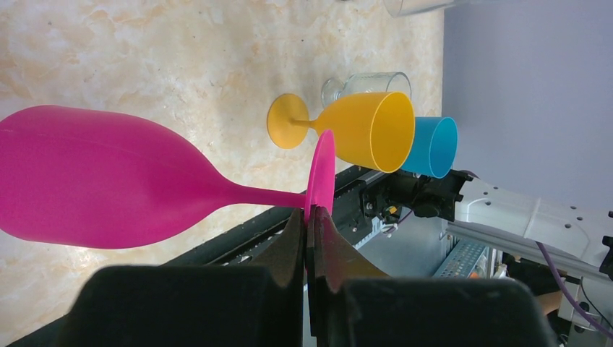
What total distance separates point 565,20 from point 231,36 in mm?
651

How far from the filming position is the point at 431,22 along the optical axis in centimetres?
65.5

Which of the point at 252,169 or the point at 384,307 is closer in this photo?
the point at 384,307

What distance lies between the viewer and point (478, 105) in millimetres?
764

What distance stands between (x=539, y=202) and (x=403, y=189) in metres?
0.21

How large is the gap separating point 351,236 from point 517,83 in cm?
51.3

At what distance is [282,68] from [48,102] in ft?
0.81

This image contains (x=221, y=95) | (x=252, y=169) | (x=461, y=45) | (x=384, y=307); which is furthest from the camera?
(x=461, y=45)

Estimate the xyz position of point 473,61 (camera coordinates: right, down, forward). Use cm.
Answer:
(38.5, -26.7, 73.9)

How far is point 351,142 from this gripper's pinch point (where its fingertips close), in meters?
0.17

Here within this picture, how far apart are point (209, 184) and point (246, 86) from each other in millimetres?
248

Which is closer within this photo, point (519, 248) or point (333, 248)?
point (333, 248)

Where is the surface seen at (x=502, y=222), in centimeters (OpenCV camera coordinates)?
(30.2, 7.7, 49.1)

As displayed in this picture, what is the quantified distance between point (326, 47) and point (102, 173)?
15.11 inches

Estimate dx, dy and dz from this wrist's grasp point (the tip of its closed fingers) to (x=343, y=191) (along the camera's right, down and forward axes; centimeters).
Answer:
(5.6, 1.2, 40.3)

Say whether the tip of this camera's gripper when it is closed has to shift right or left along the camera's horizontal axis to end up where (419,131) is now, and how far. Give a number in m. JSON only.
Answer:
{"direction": "right", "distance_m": 0.138}

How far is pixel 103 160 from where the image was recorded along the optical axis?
0.467ft

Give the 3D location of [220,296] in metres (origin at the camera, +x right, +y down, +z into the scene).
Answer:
(-0.009, 0.013, 0.032)

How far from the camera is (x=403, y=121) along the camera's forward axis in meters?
0.34

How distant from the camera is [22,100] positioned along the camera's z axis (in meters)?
0.24

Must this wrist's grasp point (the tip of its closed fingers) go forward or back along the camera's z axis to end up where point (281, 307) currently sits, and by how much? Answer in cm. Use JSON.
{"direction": "back", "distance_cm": 10.0}

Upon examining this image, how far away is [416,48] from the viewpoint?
2.068 ft

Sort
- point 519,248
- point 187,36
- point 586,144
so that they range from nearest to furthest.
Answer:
1. point 187,36
2. point 586,144
3. point 519,248

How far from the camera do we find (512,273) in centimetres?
139.0

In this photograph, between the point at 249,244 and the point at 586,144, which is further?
the point at 586,144

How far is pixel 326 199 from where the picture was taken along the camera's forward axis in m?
0.17

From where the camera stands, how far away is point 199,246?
377 mm
